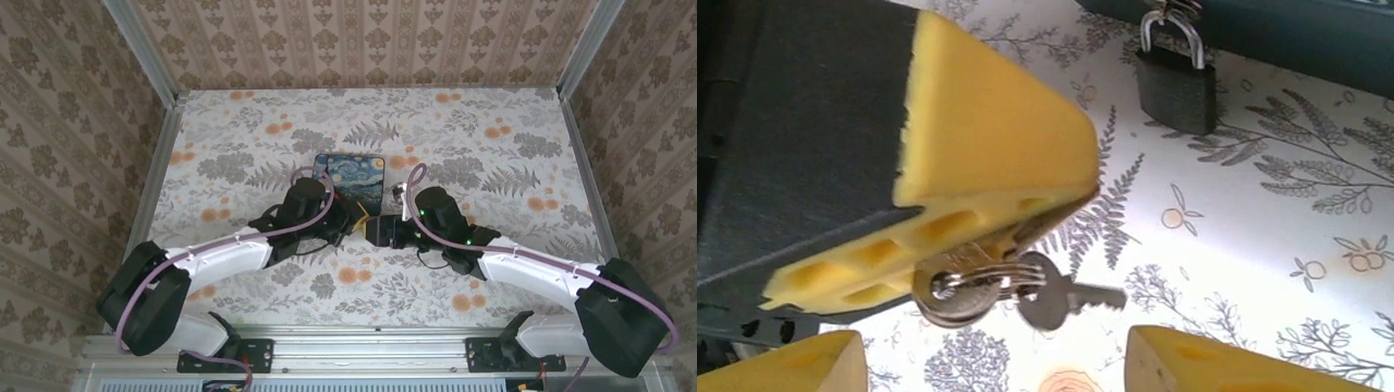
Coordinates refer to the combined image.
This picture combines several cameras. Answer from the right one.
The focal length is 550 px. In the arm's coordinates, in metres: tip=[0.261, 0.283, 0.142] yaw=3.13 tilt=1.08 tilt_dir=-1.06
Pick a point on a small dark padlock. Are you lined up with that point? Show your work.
Small dark padlock: at (1177, 81)
Going straight down, the gripper lands at: (1260, 369)
Offset right in the picture ≈ 0.002 m
Offset up in the picture ≈ 0.097 m
Picture right, in the arm's axes = (cos(yaw), sin(yaw)) = (cos(3.13), sin(3.13)) = (-1.000, 0.012)
Picture up, in the arm's axes = (-sin(yaw), cos(yaw)) = (-0.012, -1.000)
Move = offset right × picture right + offset up × picture up = 0.002 × (-1.000, 0.012) + 0.097 × (-0.012, -1.000) = (-0.003, -0.097) m
New position = tip + move = (0.261, 0.283) + (-0.003, -0.097) = (0.258, 0.186) m
Distance to move = √((-0.003)² + (-0.097)²) = 0.097 m
Lined up (within 0.02 m)? 0.097 ≥ 0.02, so no
